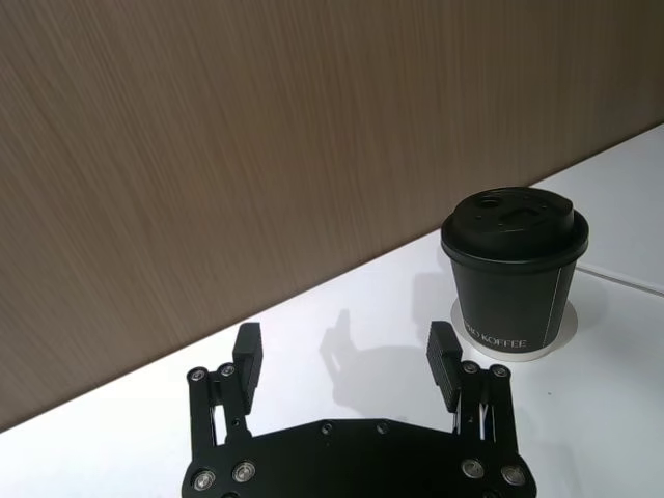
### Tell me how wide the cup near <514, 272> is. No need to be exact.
0.08 meters

